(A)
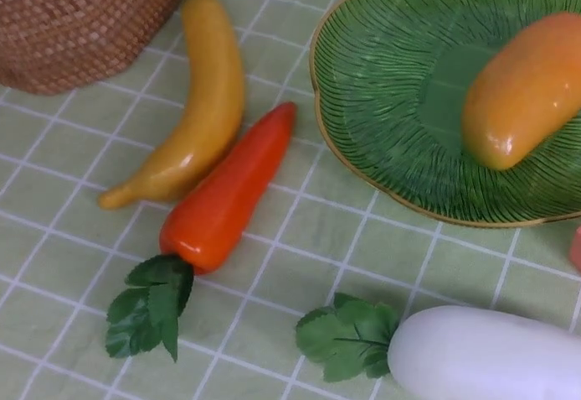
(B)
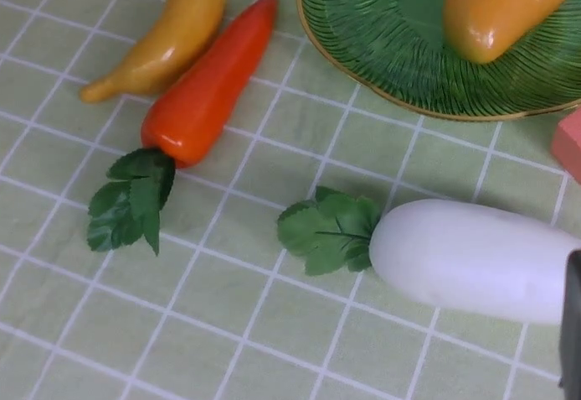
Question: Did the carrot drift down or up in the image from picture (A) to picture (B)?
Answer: up

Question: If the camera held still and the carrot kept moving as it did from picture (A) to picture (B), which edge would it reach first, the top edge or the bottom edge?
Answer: the top edge

